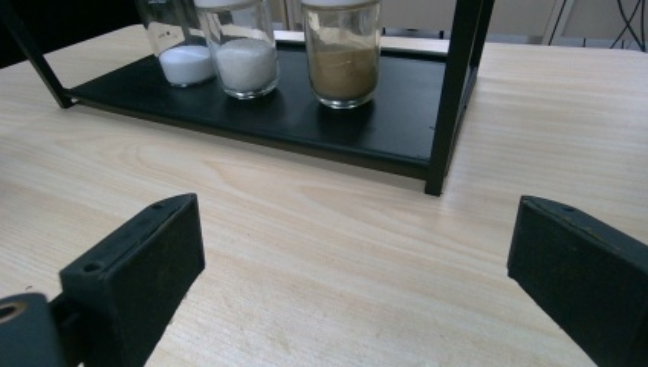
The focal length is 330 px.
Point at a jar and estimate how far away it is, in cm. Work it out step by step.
Location: (234, 19)
Opposite edges: (213, 51), (272, 37)
Size in pixels = √((272 - 213)² + (51 - 37)²) = 61 px
True size ≈ 5.3 cm
Distance = focal length · true size / size in pixels = 330 · 5.3 / 61 = 28.7 cm
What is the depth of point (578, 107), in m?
0.283
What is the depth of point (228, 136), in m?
0.280
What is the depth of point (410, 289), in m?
0.161
